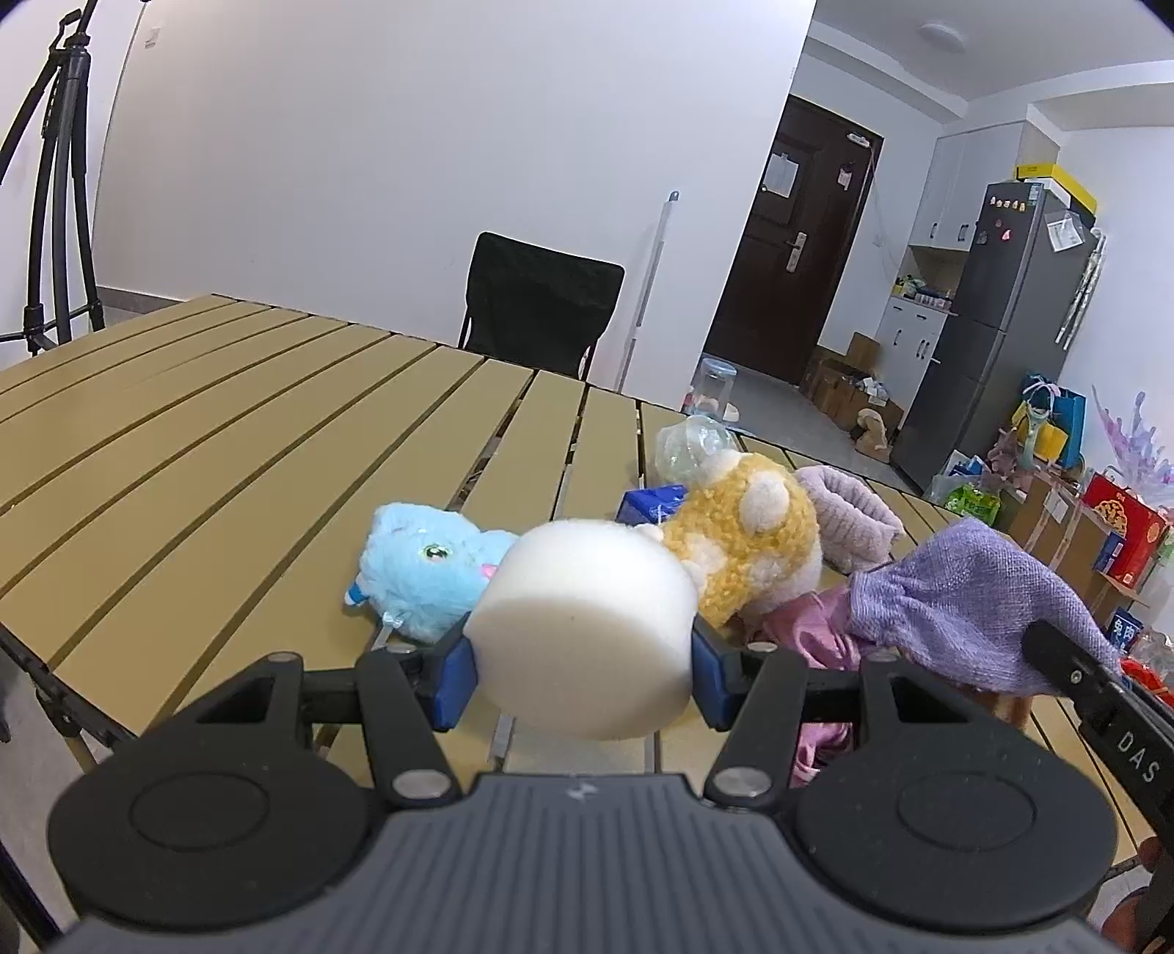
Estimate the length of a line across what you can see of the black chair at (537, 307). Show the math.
Real span ≈ 34.9 cm
Edges: (466, 289), (607, 325)
Span in pixels = √((607 − 466)² + (325 − 289)²) = 146 px
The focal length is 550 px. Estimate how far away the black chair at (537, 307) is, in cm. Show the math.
Distance = focal length × real span ÷ span in pixels = 550 × 34.9 ÷ 146 = 131.5 cm
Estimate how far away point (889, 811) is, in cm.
4.9
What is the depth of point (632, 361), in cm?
176.4
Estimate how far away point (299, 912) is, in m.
0.035
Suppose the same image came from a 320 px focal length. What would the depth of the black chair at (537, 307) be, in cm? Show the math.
Distance = focal length × real span ÷ span in pixels = 320 × 34.9 ÷ 146 = 76.5 cm
